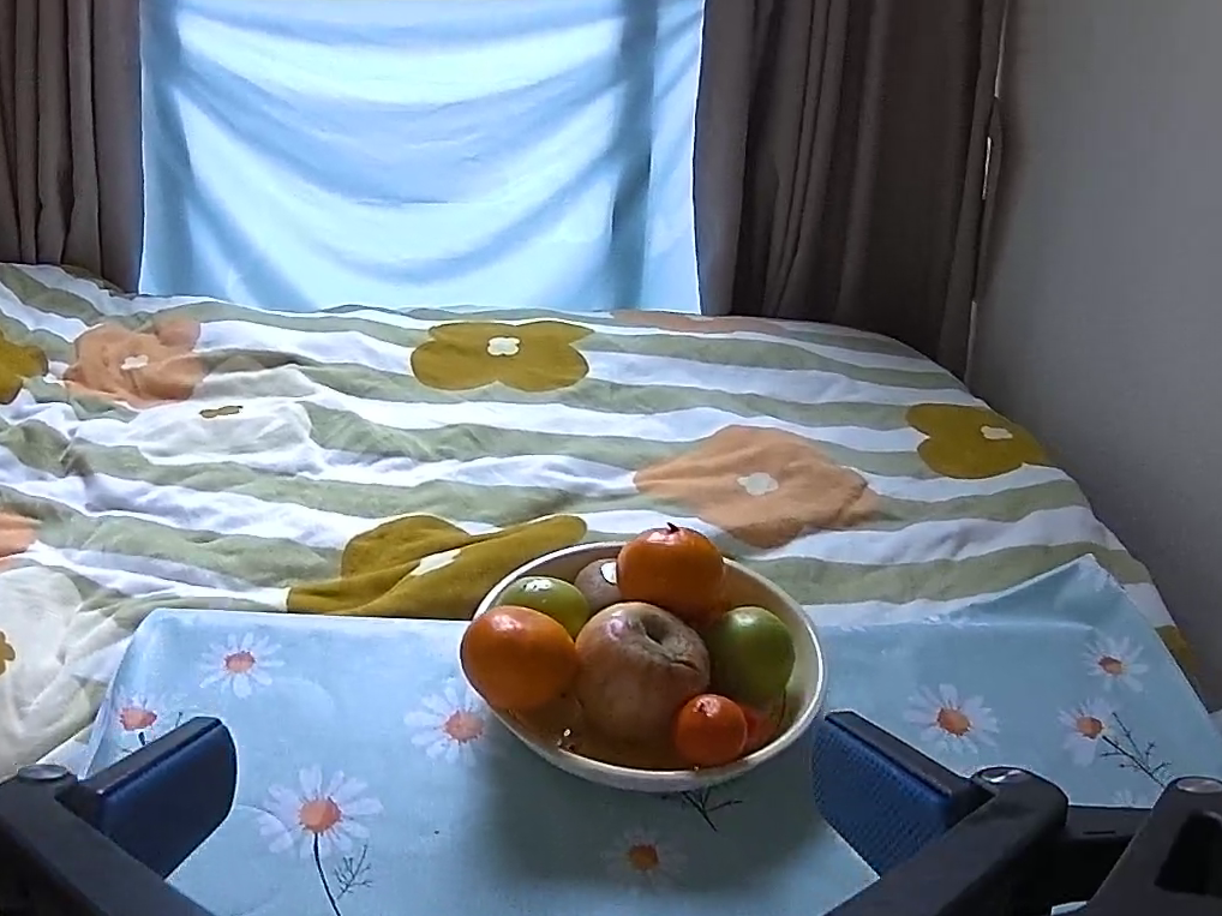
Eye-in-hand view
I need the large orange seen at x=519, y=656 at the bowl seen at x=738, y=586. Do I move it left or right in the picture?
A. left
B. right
B. right
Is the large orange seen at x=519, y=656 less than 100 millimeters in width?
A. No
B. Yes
B. Yes
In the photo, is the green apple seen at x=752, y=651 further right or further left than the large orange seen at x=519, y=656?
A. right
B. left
A. right
